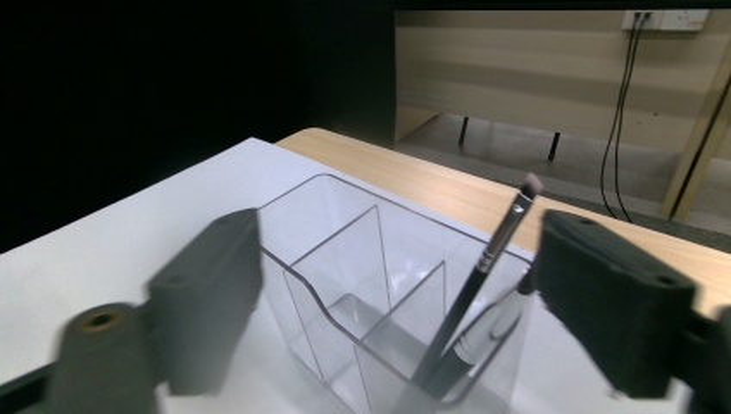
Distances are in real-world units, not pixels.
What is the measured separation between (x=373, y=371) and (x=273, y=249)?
8.6cm

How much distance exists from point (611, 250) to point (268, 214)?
0.508 ft

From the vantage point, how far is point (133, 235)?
36.5 cm

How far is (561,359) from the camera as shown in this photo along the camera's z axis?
0.208 metres

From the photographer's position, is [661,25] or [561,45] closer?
[661,25]

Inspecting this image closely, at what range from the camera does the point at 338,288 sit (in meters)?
0.196

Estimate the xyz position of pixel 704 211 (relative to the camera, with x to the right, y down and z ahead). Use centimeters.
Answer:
(113.0, 1.8, 123.8)

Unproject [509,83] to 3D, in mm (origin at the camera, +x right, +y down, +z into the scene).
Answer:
(510, -432, 1318)

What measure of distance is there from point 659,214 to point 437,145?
94.1 cm

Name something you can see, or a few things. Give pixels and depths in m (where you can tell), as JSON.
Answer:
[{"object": "clear plastic organizer", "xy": [345, 285]}, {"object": "makeup brush", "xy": [471, 283], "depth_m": 0.131}]

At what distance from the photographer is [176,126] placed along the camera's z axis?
2.473 ft

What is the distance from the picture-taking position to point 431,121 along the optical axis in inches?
82.51

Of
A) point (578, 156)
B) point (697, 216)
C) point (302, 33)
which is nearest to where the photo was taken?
point (302, 33)

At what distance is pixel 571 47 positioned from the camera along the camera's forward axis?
1.138m

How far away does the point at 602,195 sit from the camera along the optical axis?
1342mm

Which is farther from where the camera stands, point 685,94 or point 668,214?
point 668,214

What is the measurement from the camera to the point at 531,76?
4.122 feet

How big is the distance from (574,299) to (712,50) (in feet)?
4.199
